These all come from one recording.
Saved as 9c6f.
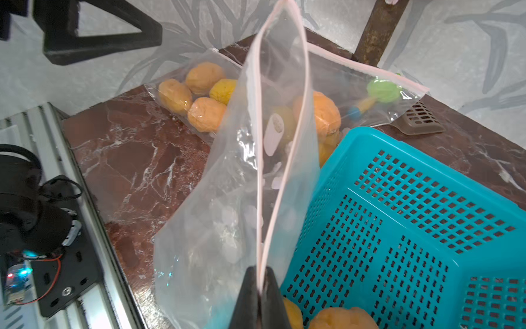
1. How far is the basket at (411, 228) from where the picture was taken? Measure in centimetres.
Approx. 32.1 cm.
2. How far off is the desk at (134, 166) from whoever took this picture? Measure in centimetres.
Approx. 36.7 cm.
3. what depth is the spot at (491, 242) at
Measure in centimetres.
Approx. 26.5 cm.
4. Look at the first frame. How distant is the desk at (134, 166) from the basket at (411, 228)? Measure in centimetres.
Approx. 48.4 cm.
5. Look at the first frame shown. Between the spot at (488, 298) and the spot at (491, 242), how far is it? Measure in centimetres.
Approx. 6.3 cm.
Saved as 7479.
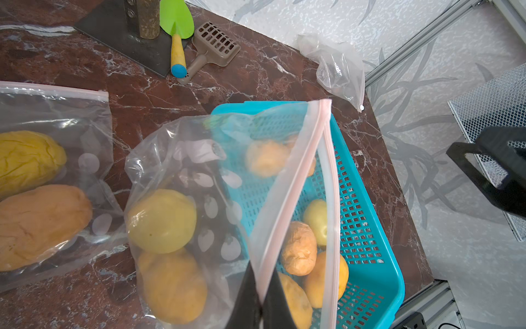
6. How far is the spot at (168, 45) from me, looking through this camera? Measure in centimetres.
Approx. 36.5 cm.
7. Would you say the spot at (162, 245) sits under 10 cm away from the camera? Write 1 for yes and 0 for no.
0
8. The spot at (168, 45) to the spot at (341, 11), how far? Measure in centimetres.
Approx. 49.9 cm.
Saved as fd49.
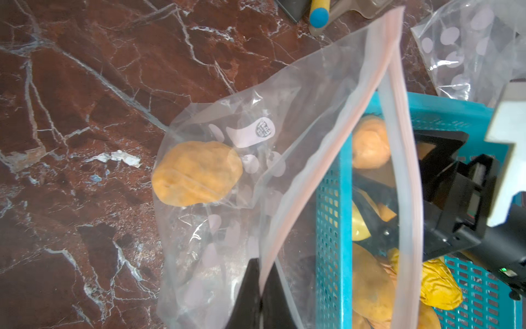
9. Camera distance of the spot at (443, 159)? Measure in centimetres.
Approx. 20.2 cm.
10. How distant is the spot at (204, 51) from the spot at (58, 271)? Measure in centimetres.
Approx. 29.2 cm.
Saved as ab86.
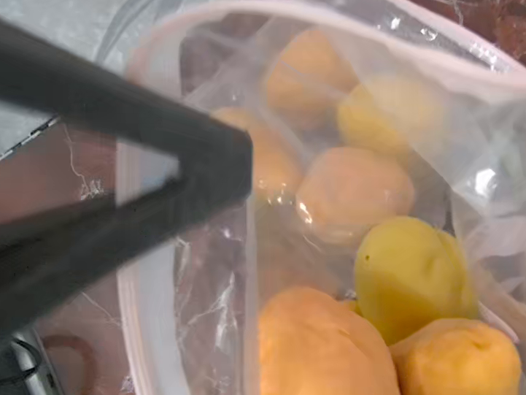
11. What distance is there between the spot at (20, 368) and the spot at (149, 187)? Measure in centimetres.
Approx. 34.3 cm.
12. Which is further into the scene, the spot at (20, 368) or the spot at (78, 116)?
The spot at (20, 368).
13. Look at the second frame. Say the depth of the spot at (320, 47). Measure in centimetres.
Approx. 51.8 cm.
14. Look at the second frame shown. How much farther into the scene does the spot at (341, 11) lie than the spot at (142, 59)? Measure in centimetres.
Approx. 21.3 cm.
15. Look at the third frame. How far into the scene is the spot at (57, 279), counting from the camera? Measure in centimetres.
Approx. 20.0 cm.
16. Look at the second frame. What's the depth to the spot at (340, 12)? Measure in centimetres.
Approx. 54.4 cm.
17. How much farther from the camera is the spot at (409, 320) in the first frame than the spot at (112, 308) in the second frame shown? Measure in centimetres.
5.2 cm.
